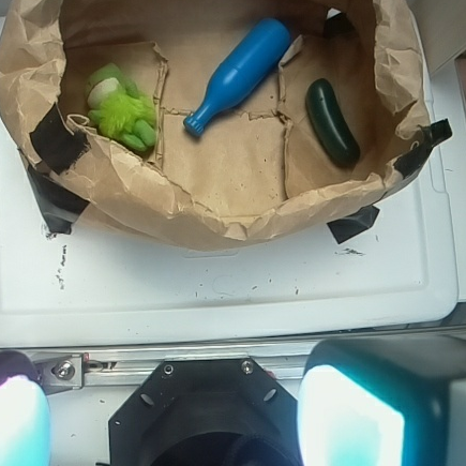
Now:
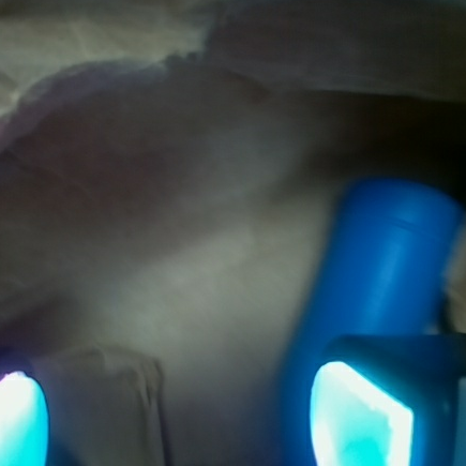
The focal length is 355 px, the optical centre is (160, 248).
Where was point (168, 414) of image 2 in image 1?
[167, 84]
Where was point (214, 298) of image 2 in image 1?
[199, 52]
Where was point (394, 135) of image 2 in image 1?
[286, 17]
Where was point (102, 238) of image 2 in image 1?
[167, 13]
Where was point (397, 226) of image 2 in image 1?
[266, 32]
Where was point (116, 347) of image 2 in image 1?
[157, 55]
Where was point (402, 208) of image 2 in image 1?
[269, 27]
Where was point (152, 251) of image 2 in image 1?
[183, 27]
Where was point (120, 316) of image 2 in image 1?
[162, 46]
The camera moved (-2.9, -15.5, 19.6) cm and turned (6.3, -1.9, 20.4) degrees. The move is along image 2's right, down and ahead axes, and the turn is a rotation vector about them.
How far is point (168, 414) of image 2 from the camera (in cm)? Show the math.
In image 1: (167, 84)
Lens distortion: small
Without the rotation = (167, 84) rotated by (-6.3, 1.9, -20.4) degrees = (130, 134)
Parallax in y = 134 - 414 = -280 px
Pixels from centre = 134 - 248 = -114 px
Depth = (focal length * move down - pixels from centre * move ahead) / parallax = (355 * (-15.5) - (-114) * 19.6) / (-280) = (-5502.5 - (-2234.4)) / (-280) = -3268.1 / (-280) = 11.7 cm
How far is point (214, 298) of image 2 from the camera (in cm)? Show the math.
In image 1: (199, 52)
Lens distortion: too large to triangulate
Estimated depth ~ 11.8 cm
